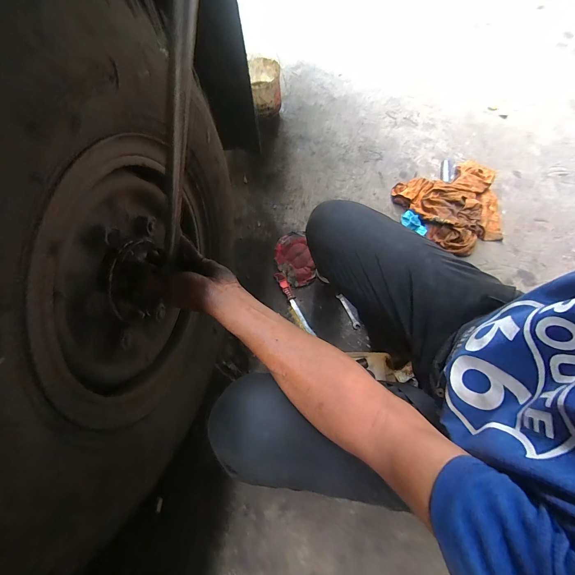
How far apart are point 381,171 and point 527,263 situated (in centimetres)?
54.0

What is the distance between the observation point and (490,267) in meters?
0.876

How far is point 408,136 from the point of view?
1.071 metres

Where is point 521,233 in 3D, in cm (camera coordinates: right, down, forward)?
(74.0, -16.9, 91.1)

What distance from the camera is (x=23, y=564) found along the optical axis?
0.809 ft

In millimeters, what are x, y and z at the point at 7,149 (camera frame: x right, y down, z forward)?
(-196, -97, 202)

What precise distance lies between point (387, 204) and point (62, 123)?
912 millimetres

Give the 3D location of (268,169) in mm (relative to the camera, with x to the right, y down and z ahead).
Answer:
(-68, -428, 1048)

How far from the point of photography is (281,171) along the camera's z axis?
1039mm

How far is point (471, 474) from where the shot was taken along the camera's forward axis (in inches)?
8.30

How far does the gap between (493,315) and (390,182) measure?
77.8 centimetres

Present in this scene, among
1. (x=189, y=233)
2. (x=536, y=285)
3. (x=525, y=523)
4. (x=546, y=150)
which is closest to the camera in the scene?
(x=525, y=523)

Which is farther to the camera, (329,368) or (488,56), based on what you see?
(488,56)

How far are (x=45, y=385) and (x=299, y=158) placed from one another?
3.272 feet

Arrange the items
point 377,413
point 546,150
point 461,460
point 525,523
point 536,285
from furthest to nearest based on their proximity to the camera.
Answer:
point 546,150, point 536,285, point 377,413, point 461,460, point 525,523

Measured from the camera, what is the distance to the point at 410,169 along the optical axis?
1.013 m

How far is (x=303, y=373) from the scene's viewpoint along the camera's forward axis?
1.082 ft

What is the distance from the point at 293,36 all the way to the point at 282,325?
120.1cm

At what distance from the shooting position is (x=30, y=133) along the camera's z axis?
21.5cm

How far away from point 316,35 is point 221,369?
119.7cm

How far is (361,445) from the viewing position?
297 mm

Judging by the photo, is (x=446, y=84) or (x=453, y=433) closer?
(x=453, y=433)
